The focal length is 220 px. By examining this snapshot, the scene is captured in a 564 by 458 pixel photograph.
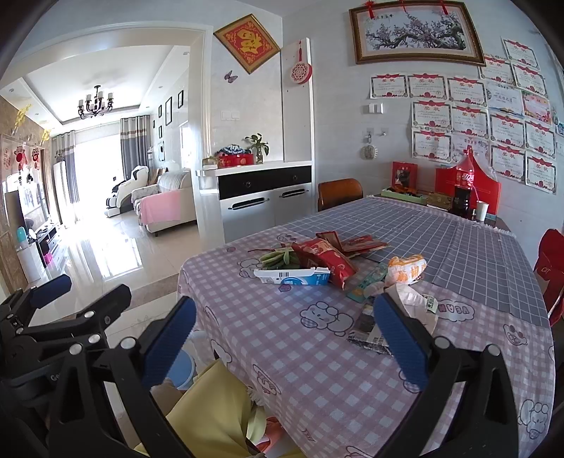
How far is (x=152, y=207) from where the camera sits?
2462mm

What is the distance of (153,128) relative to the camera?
170.65 inches

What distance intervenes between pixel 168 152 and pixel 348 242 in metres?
4.452

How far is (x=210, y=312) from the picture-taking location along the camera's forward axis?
331 mm

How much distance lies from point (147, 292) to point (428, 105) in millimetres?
2485

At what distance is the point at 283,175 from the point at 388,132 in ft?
2.751

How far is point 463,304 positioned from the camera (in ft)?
0.935

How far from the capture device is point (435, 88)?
2.894 feet

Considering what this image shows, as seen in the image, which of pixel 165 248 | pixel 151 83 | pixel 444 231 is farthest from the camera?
pixel 151 83

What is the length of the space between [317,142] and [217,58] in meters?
1.116

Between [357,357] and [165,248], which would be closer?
[357,357]

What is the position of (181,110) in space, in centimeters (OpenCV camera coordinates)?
(-170.9, -209.3, 289.6)

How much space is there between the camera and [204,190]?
143.2cm

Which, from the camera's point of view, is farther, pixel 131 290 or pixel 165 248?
pixel 165 248

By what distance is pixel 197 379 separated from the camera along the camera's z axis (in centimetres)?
37.7

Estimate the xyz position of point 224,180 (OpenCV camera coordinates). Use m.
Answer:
(-0.365, -0.337, 1.259)

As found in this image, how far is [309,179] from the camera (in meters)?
1.800

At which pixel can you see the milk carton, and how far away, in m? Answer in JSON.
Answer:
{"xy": [294, 277], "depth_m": 0.321}
